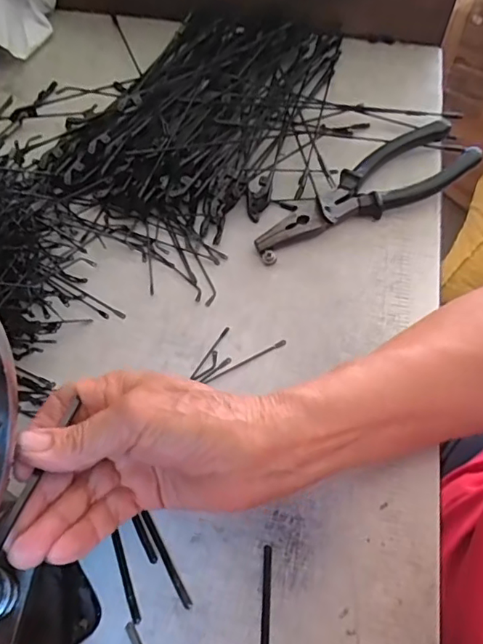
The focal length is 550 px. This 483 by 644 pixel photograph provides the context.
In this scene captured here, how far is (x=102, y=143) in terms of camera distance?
16.10 inches

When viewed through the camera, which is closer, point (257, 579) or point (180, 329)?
point (257, 579)

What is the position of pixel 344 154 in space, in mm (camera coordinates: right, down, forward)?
(83, -135, 446)

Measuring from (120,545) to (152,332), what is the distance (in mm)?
134

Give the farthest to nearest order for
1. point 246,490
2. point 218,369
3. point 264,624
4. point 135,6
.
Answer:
point 135,6, point 218,369, point 264,624, point 246,490

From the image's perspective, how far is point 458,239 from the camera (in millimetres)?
1186

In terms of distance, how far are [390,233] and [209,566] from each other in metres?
0.259

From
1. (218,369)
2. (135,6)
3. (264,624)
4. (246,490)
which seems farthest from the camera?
(135,6)

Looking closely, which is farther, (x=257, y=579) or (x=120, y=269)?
(x=120, y=269)

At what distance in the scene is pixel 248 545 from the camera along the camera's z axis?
0.976ft

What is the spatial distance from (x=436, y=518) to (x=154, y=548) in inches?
6.16

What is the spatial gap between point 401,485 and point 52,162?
334 mm

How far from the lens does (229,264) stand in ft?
1.269

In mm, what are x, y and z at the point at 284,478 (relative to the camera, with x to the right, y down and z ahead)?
(20, 73, 256)

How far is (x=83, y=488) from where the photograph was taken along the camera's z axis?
0.853 ft

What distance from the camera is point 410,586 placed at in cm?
29.0

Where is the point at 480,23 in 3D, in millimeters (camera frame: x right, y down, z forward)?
(419, -524, 983)

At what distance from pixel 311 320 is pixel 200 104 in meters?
0.201

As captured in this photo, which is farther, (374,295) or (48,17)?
(48,17)

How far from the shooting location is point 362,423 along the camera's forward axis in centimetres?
26.8

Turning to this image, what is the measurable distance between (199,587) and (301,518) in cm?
6.6

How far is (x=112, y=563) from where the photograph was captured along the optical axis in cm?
28.9

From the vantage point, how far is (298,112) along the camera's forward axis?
44.1cm
